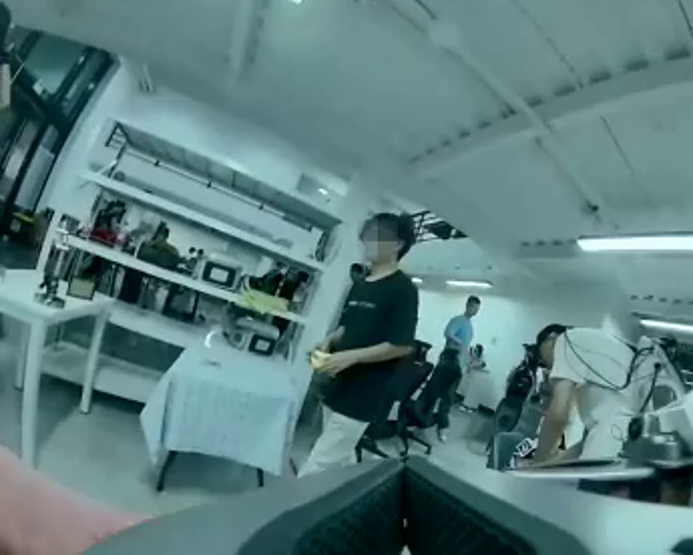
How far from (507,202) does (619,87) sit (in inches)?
75.95

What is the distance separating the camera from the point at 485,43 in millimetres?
1518

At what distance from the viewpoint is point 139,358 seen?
7.688 feet

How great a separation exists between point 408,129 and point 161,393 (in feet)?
9.007

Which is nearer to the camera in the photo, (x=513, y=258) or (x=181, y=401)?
(x=181, y=401)

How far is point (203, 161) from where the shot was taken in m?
2.192

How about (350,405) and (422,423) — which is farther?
(422,423)

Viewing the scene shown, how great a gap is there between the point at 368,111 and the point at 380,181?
71.8cm

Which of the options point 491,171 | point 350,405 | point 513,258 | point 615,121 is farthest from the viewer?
point 513,258

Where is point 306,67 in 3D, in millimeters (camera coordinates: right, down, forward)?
(-380, -1751, 2343)

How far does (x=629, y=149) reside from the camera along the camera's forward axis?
159.2 cm

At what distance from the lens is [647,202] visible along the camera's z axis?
1.902 m

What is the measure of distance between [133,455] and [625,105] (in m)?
3.428

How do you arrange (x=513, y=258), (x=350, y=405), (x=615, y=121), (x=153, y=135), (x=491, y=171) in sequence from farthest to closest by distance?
(x=513, y=258) > (x=491, y=171) > (x=153, y=135) > (x=615, y=121) > (x=350, y=405)

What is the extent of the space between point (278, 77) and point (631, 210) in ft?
11.537

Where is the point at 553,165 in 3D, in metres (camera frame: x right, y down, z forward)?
(1.733, -1.022, 2.196)

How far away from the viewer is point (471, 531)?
6.0 centimetres

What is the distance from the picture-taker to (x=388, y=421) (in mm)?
2201

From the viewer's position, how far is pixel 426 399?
2.772 metres

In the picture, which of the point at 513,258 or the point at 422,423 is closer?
the point at 422,423

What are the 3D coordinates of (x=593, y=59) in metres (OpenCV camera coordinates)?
(1.329, -1.321, 1.210)

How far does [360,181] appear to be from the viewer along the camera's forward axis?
2999mm

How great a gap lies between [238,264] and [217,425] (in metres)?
1.243
